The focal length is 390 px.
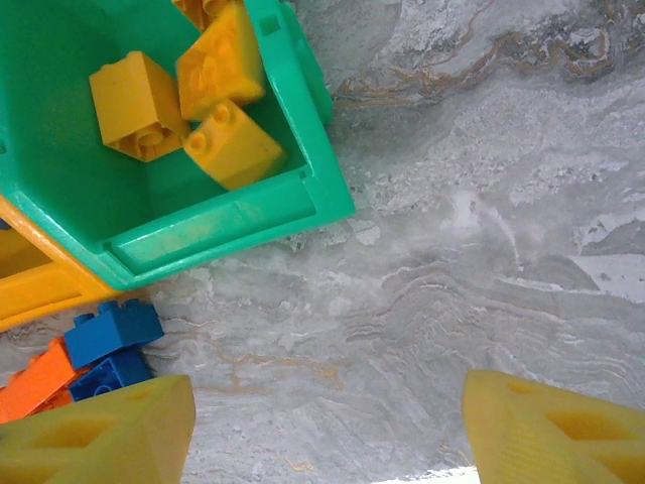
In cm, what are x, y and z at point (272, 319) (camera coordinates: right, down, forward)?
(-2.6, 3.9, 20.0)

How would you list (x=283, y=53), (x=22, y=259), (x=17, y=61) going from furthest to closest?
(x=22, y=259)
(x=17, y=61)
(x=283, y=53)

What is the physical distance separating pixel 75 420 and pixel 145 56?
0.581 ft

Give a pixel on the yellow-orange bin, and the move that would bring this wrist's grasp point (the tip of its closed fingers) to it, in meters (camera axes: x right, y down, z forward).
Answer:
(40,287), offset (-0.138, -0.014, 0.095)

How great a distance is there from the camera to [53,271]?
7.14 inches

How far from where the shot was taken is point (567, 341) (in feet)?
0.543

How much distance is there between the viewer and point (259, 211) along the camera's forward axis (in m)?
0.163

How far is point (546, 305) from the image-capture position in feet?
0.553

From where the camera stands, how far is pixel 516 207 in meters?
0.174

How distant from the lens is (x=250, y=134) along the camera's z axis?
0.179 metres

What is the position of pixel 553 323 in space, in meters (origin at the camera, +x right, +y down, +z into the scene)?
(0.099, 0.035, 0.167)

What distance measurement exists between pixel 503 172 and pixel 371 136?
0.063m

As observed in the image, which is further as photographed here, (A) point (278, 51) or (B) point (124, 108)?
(B) point (124, 108)

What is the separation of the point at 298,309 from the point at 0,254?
19.6cm

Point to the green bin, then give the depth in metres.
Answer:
(252, 207), 0.162 metres

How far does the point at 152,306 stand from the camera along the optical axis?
216 millimetres

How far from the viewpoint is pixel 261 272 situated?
0.203 metres

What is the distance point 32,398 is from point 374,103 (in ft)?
0.741

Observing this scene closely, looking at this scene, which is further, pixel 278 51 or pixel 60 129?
pixel 60 129
